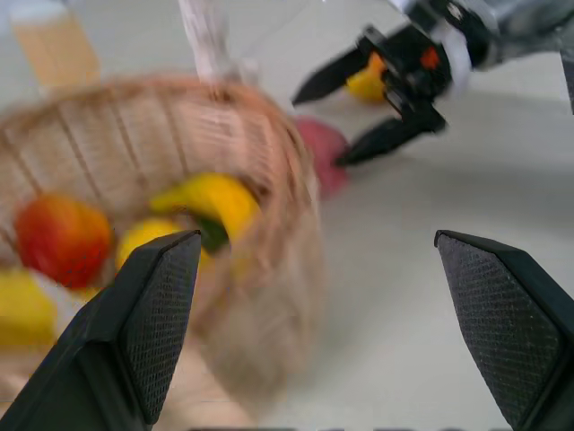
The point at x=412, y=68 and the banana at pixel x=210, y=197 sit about 17.6cm from each other.
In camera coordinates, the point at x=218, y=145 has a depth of 24.8cm.
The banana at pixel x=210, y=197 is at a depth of 24.7cm.
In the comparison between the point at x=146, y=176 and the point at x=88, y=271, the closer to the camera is the point at x=88, y=271.
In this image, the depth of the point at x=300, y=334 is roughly 19.1cm.
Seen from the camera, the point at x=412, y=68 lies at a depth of 26.3cm.
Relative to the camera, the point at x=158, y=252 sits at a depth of 7.7cm.
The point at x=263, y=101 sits 20.2cm from the camera.
